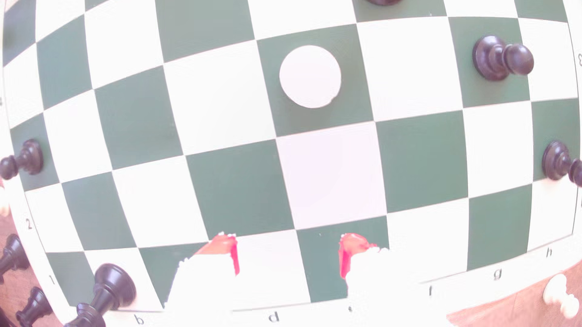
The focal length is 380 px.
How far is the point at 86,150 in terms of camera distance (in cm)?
13.8

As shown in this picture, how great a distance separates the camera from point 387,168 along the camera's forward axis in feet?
0.458

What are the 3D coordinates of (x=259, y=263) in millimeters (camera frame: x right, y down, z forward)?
(-19, 38, 151)

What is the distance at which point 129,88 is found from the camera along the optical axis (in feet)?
0.431

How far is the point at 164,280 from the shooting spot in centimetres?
15.4

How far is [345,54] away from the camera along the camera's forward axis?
0.128 meters

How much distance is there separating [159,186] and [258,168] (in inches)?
1.68

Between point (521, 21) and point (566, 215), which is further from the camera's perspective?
point (566, 215)

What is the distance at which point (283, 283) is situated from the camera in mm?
153

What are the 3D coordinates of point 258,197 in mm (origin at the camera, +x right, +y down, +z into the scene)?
(-18, 10, 143)

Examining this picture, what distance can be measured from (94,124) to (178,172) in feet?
0.149

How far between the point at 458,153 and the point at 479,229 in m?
0.037

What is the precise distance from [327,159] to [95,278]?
126mm

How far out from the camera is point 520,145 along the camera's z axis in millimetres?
136

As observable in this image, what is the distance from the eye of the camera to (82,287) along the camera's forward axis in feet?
0.520

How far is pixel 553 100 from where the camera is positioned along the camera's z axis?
5.13 inches

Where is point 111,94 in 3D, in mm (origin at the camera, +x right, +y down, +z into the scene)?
(-80, -32, 132)

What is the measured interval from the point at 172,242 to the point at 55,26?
0.394 ft

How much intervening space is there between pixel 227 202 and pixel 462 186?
0.311 feet
